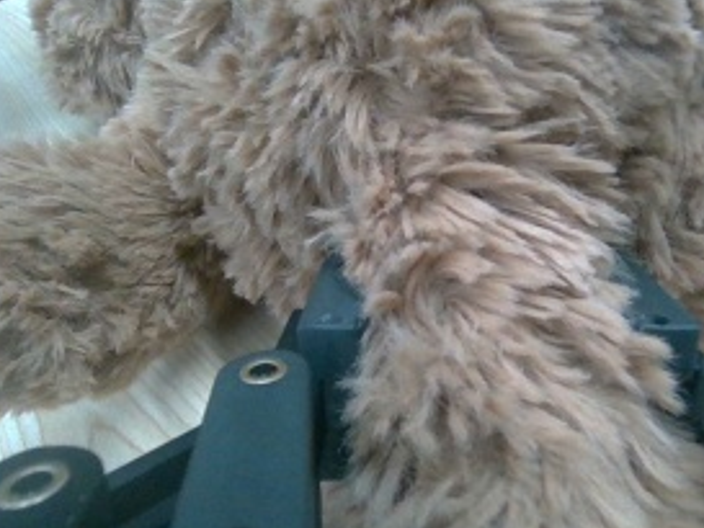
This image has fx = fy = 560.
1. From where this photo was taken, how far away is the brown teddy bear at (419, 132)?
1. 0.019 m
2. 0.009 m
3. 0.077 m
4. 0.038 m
3.
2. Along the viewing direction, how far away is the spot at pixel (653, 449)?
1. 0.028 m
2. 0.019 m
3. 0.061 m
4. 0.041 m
3.
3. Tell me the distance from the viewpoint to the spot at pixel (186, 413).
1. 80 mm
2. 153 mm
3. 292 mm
2.
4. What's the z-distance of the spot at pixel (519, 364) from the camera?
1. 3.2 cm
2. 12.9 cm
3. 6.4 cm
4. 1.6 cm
3.
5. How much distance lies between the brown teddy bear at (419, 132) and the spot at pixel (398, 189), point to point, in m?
0.008 m
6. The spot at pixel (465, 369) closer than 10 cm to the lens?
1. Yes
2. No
1.
